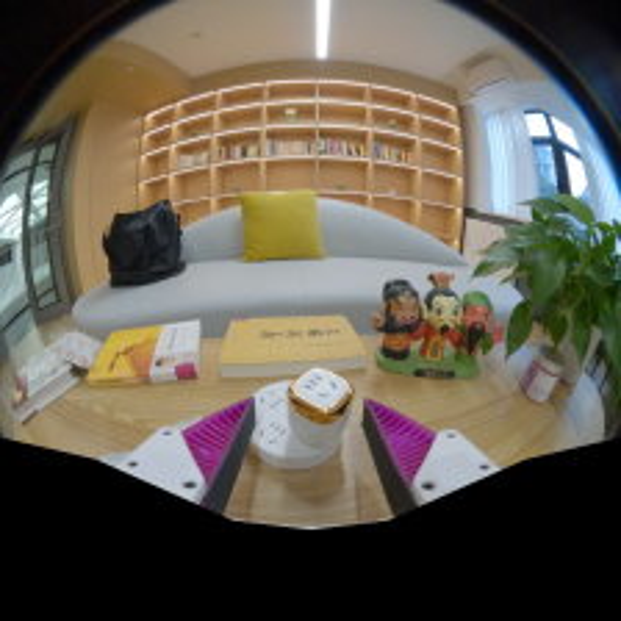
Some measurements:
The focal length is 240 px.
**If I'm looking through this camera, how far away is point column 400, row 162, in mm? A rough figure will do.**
2262 millimetres

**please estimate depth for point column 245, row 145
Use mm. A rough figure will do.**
2188 millimetres

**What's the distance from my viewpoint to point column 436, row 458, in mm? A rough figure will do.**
77 millimetres

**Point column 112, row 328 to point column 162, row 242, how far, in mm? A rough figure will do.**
416 millimetres

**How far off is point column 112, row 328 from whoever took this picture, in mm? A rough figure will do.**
570 millimetres

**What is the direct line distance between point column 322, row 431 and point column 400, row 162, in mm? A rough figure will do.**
2931 millimetres

